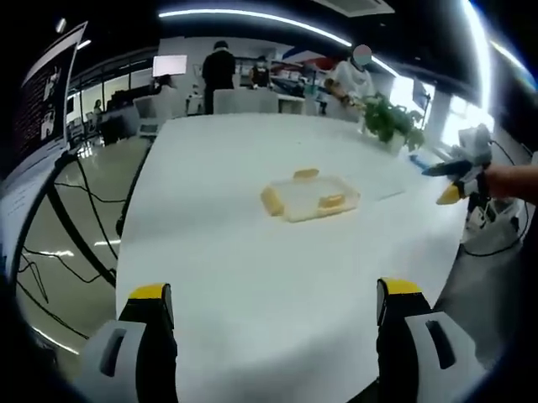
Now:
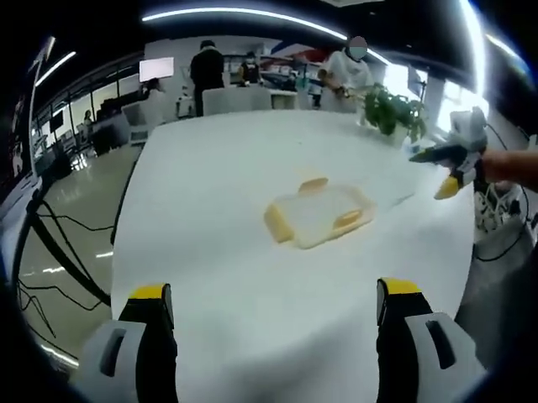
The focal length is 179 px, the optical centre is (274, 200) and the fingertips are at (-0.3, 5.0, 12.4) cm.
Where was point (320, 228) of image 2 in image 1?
[308, 208]
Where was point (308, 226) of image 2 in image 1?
[297, 205]
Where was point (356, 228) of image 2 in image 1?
[340, 212]
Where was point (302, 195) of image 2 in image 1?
[296, 181]
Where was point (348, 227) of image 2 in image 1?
[333, 210]
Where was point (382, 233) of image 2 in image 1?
[366, 220]
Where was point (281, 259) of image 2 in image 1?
[270, 230]
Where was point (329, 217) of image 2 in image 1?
[315, 198]
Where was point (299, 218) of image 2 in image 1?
[290, 198]
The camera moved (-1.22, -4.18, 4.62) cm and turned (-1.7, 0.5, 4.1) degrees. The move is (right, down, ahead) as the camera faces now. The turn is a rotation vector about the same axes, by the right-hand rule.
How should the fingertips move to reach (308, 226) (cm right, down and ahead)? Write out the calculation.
Match in image 1: (297, 205)
Lens distortion: small
Corrected for the turn = (297, 205) rotated by (1.7, -0.5, -4.1) degrees = (296, 198)
Parallax in y = 198 - 226 = -28 px
Pixels from centre = 198 - 200 = -2 px
Depth = (focal length × move down - pixels from centre × move ahead) / parallax = (179 × (-4.18) - (-2) × 4.62) / (-28) = (-748.22 - (-9.24)) / (-28) = -738.98 / (-28) = 26.4 cm
Right of the camera = (x - centre x) × depth / focal length = (308 - 274) × 26.4 / 179 = 5.0 cm
Down from the camera = (y - centre y) × depth / focal length = (226 - 200) × 26.4 / 179 = 3.8 cm
From the fingertips = (right, down, depth) - fingertips = (5.0, 3.8, 26.4) - (-0.3, 5.0, 12.4) = (5.3, -1.2, 14.0) cm
Would closing now pinch that exact spot? no
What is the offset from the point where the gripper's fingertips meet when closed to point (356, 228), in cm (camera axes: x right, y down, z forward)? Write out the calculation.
Match in image 1: (340, 212)
Lens distortion: too large to triangulate
Estimated depth ≈ 26.9 cm
Right of the camera ≈ 13.3 cm
Down from the camera ≈ 4.6 cm
From the fingertips = (right, down, depth) - fingertips = (13.3, 4.6, 26.9) - (-0.3, 5.0, 12.4) = (13.6, -0.4, 14.5) cm
Would closing now pinch that exact spot? no
